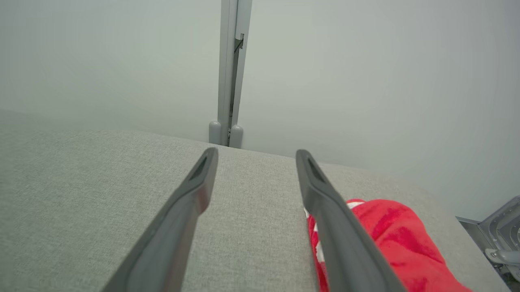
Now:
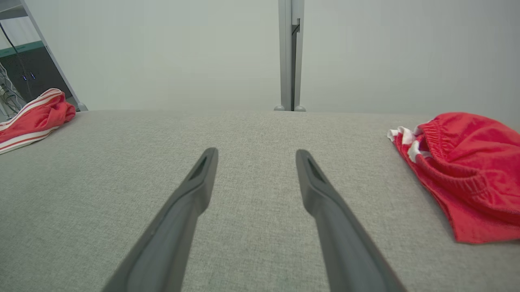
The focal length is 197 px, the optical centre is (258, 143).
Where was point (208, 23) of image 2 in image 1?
[133, 12]
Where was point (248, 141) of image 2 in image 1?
[136, 206]
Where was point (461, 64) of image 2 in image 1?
[390, 112]
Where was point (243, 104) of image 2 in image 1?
[174, 113]
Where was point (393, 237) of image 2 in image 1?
out of view
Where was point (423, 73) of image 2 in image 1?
[357, 114]
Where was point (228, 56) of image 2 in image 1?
[157, 56]
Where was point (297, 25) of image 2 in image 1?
[240, 40]
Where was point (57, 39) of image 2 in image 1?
out of view
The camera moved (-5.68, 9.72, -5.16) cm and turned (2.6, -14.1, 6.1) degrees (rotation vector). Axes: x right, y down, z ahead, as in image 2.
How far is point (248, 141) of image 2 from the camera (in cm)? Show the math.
In image 1: (136, 206)
Lens distortion: small
Corrected for the turn = (136, 206) rotated by (-2.6, 14.1, -6.1) degrees = (201, 218)
Disparity in y = 218 − 141 = 77 px
Pixels from centre = 218 − 143 = 75 px
Depth = (focal length × move down − pixels from centre × move ahead) / disparity = (197 × 9.72 − 75 × (-5.16)) / 77 = (1914.84 − (-387)) / 77 = 2301.84 / 77 = 29.9 cm
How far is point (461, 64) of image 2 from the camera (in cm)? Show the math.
In image 1: (390, 112)
Lens distortion: too large to triangulate
Depth by eye ≈ 49.0 cm
